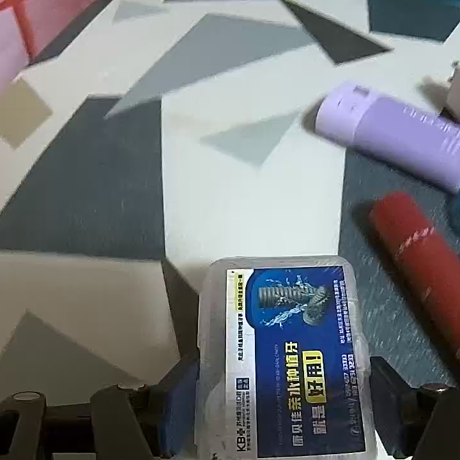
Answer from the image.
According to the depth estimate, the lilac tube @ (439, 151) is 9 in from the camera.
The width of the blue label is 1 in.
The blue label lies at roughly 6 in from the camera.
